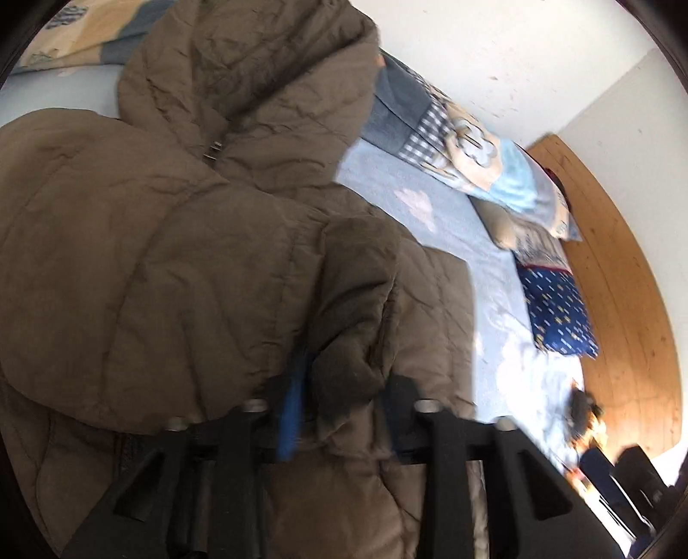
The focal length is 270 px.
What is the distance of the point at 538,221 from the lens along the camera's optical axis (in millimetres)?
520

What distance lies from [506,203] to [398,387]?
579 millimetres

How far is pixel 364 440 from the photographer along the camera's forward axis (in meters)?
0.14

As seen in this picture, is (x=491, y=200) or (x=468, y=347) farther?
(x=491, y=200)

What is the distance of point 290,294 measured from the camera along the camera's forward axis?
126mm

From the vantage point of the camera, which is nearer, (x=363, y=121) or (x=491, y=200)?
(x=363, y=121)

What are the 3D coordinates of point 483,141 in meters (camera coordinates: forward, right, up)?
(0.424, 0.285, 0.293)

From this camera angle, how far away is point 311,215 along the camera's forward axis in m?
0.16

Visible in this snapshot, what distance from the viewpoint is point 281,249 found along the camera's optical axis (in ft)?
0.44

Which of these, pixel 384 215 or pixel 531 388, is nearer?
pixel 384 215

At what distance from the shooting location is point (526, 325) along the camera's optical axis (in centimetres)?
48.2

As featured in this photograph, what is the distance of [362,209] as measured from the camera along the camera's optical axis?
263 mm

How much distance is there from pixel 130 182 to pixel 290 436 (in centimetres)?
13.2

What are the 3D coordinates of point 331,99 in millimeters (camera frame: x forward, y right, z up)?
(206, -11, 177)

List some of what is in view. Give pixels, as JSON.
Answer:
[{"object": "wooden headboard", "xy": [623, 257]}]

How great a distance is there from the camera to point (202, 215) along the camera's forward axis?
119mm

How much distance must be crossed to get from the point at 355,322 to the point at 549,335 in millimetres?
602

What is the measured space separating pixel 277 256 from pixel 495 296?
445 millimetres
